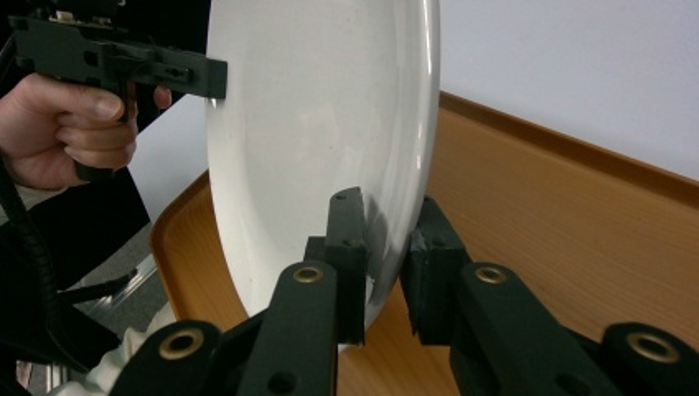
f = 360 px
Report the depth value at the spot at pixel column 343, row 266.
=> Around 3.0 inches
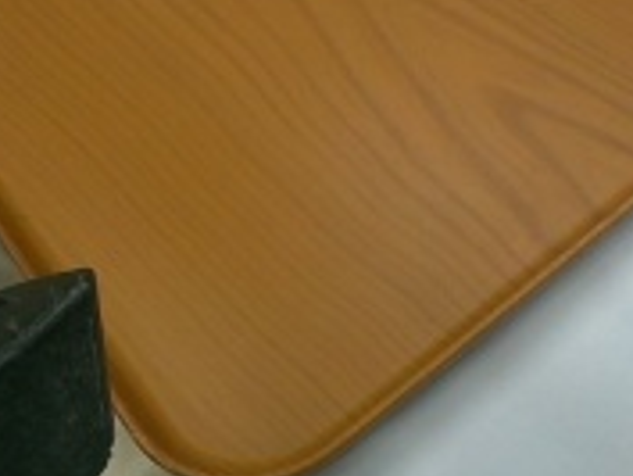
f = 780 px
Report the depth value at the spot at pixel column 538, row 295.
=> Around 8.1 inches
